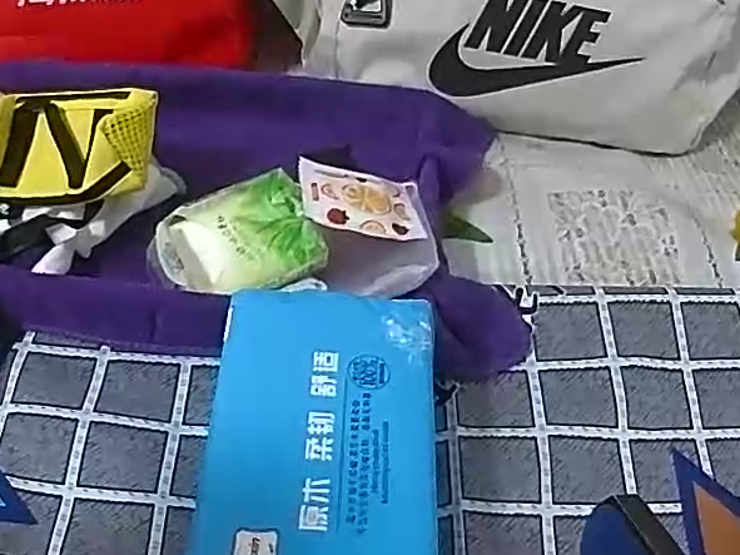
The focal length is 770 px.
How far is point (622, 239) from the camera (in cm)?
44.0
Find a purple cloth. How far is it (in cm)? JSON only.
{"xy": [326, 133], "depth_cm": 50.2}
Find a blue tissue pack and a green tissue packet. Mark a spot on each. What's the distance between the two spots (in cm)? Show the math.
Blue tissue pack: at (326, 496), depth ≈ 26.2 cm
Green tissue packet: at (251, 246), depth ≈ 38.6 cm
Difference in the image plane ≈ 9.8 cm
Depth difference = 38.6 − 26.2 = 12.4 cm
Distance = √(difference in the image plane² + depth difference²) = √(9.8² + 12.4²) = 15.8 cm
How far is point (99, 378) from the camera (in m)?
0.37
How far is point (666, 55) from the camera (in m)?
0.46
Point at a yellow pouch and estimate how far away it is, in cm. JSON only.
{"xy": [63, 139], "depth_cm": 41.8}
